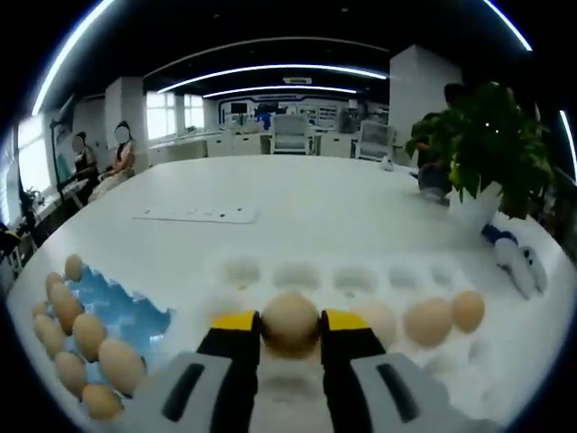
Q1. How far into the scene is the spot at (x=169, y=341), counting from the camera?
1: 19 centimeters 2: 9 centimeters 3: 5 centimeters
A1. 2

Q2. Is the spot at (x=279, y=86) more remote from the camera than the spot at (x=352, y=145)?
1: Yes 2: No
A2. 1

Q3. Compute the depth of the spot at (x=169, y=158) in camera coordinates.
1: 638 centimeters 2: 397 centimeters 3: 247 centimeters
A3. 3

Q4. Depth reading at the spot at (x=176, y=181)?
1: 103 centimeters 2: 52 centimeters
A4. 2

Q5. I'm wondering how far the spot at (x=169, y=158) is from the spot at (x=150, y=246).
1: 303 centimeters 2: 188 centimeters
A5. 1

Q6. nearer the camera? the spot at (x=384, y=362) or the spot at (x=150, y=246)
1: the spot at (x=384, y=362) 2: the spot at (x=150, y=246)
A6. 1

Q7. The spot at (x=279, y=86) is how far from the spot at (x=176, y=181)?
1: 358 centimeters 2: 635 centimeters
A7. 2

